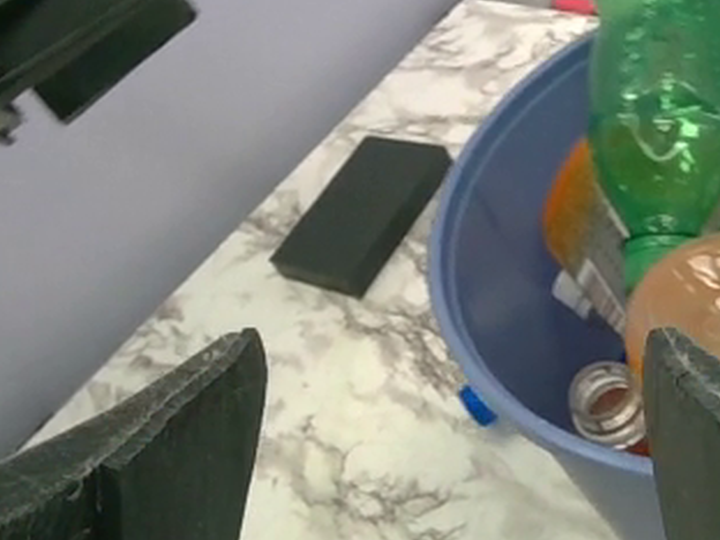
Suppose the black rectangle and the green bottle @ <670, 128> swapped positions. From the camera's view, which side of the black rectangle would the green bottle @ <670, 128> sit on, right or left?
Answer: Left.
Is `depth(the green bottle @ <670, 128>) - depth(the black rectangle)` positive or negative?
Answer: Negative.
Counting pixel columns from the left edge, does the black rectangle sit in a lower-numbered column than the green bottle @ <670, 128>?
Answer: Yes.
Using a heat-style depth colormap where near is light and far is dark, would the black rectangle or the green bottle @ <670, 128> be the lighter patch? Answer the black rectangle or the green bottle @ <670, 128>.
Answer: The green bottle.
